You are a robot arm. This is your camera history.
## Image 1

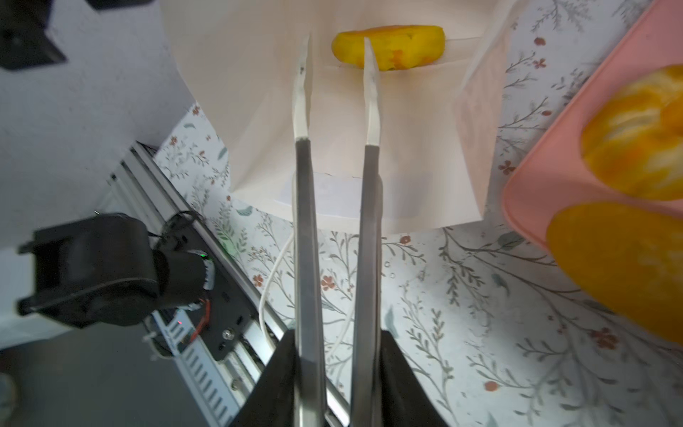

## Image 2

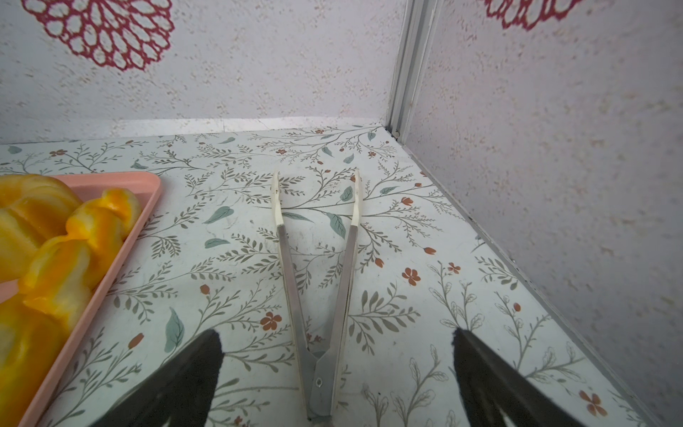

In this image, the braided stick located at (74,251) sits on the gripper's left.
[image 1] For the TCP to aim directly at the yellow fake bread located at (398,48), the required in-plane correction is 55 millimeters right and 110 millimeters up.
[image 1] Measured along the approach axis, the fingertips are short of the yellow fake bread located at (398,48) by 179 millimeters.
